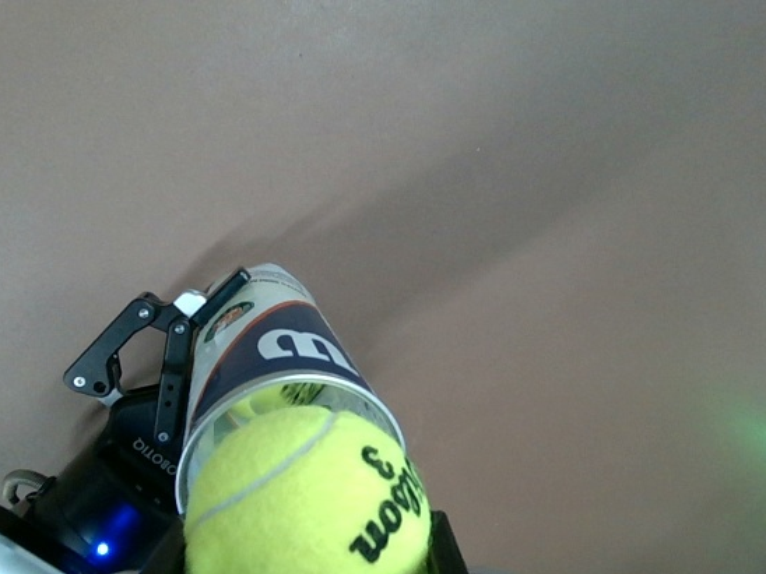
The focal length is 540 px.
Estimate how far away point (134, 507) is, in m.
0.256
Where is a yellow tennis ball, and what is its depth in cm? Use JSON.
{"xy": [308, 516], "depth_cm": 12.3}
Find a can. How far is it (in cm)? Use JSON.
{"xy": [267, 352], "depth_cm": 18.4}
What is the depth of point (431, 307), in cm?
39.7
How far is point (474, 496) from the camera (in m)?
0.462
